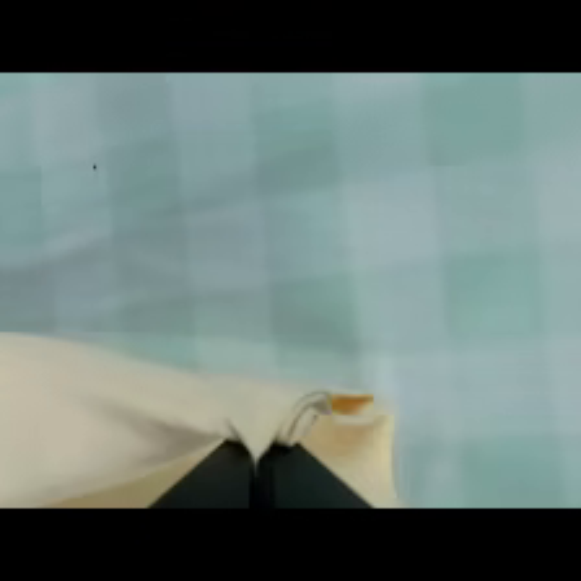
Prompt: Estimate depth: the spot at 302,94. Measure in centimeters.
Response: Around 27.4 centimeters.

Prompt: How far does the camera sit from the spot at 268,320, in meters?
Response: That's 0.279 meters.

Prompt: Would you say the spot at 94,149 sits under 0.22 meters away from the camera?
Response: no

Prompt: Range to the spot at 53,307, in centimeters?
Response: Roughly 31.0 centimeters from the viewpoint.

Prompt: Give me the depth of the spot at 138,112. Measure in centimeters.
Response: It's 29.5 centimeters away.

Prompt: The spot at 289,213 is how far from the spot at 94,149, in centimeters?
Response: Best guess: 10.7 centimeters.

